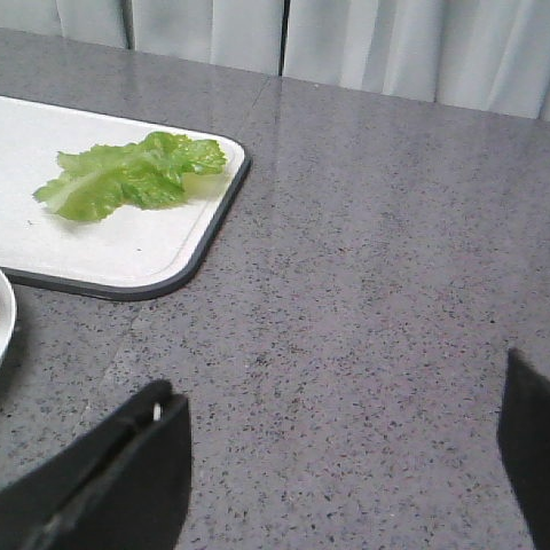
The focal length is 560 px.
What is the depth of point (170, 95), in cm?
63.2
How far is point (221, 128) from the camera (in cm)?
58.4
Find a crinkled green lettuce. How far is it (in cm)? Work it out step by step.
Location: (103, 178)
Edge pixels: (35, 197), (224, 155)
Apparent span = sqrt((224 - 35)**2 + (197 - 155)**2) = 194 px
Actual span ~ 14.7 cm
Distance = focal length * actual span / apparent span = 560 * 14.7 / 194 = 42.4 cm
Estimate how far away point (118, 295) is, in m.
0.362
